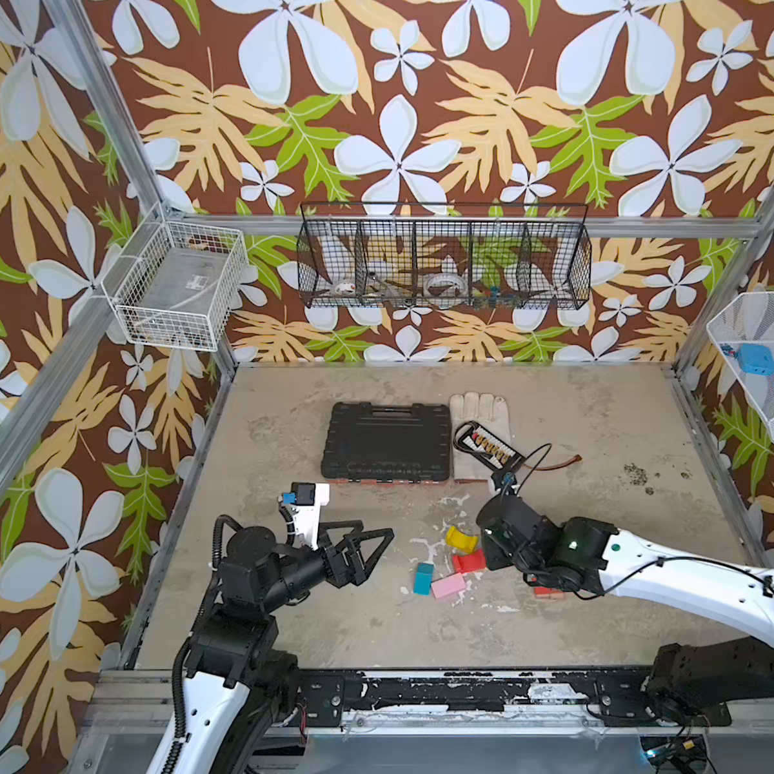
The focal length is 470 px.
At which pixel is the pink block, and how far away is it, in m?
(451, 584), 0.867 m
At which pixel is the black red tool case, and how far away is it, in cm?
(362, 443), 101.2 cm
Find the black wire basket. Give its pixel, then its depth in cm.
(360, 254), 98.0 cm
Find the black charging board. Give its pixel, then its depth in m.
(506, 460), 1.013 m
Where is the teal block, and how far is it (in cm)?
(422, 585), 86.9 cm
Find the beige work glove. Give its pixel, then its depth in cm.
(492, 411), 111.4 cm
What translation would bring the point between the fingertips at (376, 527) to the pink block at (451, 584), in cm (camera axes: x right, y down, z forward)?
12.1, 14.1, 15.0
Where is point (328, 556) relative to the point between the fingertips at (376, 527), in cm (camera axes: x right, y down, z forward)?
-5.2, 1.5, -9.3
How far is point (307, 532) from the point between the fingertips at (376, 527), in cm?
11.1
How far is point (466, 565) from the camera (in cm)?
87.7
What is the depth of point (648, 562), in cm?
51.3
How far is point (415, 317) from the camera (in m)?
1.151
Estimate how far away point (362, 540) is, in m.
0.635
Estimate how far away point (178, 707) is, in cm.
49.1
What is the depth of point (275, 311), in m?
1.132
